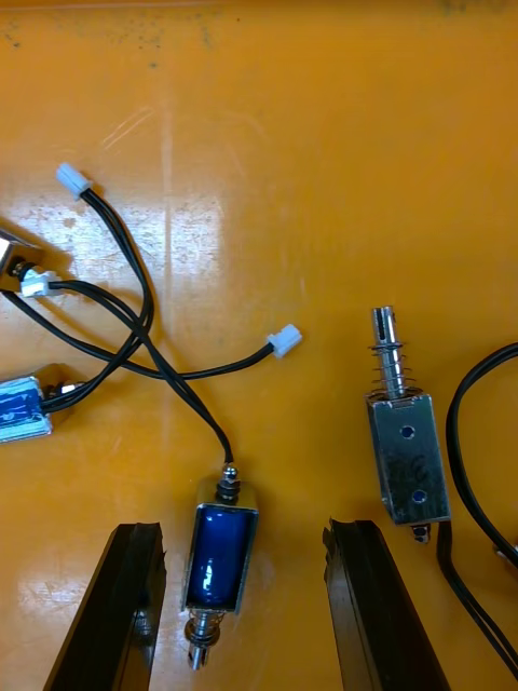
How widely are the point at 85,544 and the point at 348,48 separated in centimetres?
15.4

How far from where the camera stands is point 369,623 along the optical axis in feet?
0.235

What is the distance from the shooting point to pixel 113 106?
113 mm

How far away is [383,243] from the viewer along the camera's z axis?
111 millimetres

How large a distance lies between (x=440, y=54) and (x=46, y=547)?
17.3cm

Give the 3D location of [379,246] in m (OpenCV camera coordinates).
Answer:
(0.034, -0.023, 0.111)

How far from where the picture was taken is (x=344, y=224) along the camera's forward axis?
0.112m

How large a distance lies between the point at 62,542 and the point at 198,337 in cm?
7.2

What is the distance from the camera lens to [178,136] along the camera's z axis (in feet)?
0.370

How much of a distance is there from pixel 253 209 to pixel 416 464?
0.246 feet

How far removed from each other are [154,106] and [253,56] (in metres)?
0.029

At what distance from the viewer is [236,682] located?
122mm

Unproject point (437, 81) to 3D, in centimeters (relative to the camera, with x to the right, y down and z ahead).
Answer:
(4.9, -6.5, 10.8)

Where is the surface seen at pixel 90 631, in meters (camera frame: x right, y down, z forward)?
(-0.026, 0.049, 0.070)

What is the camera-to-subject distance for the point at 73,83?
0.113 meters

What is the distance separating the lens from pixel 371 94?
0.358 feet

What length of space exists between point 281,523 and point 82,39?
142 mm

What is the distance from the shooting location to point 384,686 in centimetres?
6.2
